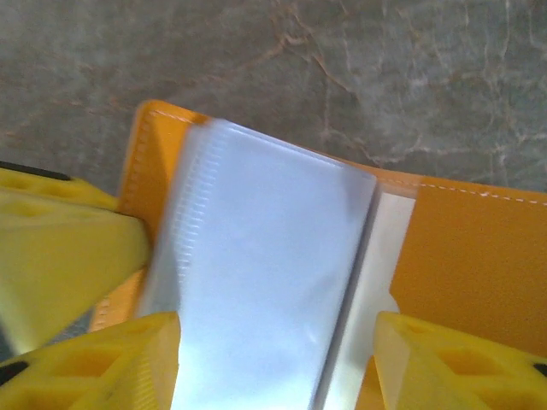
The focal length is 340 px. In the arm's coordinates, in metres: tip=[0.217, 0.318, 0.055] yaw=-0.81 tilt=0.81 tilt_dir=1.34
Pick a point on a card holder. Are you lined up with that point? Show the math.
Card holder: at (470, 256)
Spot straight below the gripper: (305, 319)
Offset right in the image ≈ 0.049 m
Offset up in the image ≈ 0.020 m
Image right, in the arm's axes = (cos(yaw), sin(yaw)) = (cos(-0.81), sin(-0.81)) = (0.689, -0.724)
Image up, in the arm's axes = (-sin(yaw), cos(yaw)) = (0.724, 0.689)
Move = offset right × image right + offset up × image up = 0.049 × (0.689, -0.724) + 0.020 × (0.724, 0.689) = (0.048, -0.022) m
New position = tip + move = (0.217, 0.318) + (0.048, -0.022) = (0.265, 0.296) m
Length of the move = √(0.048² + (-0.022)²) = 0.053 m
Lined up (within 0.02 m)? 0.053 ≥ 0.02, so no
